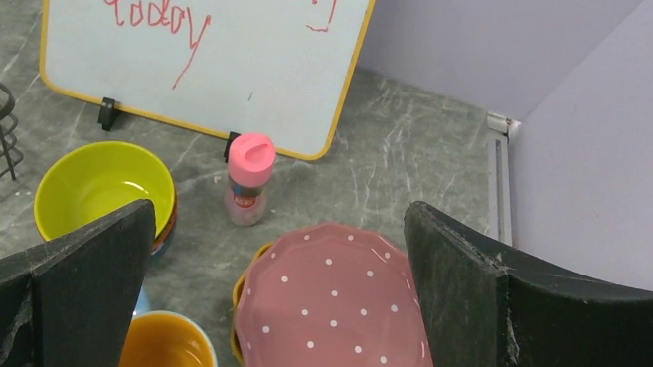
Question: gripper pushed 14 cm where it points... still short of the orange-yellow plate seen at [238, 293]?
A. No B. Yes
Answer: A

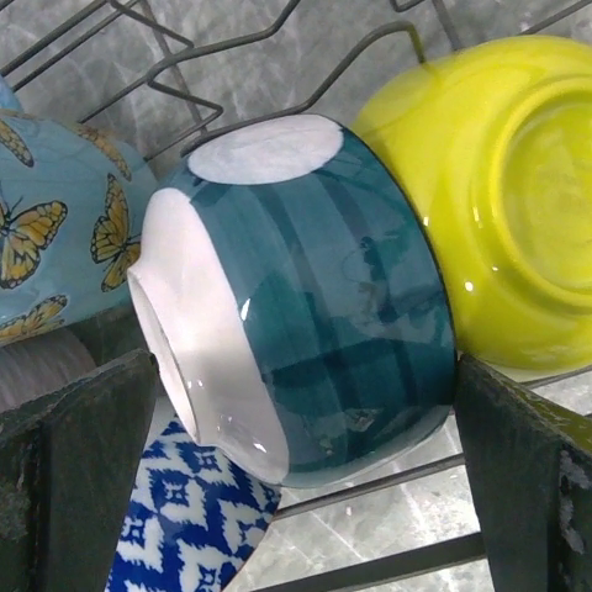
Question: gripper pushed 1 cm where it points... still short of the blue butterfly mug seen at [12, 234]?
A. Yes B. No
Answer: A

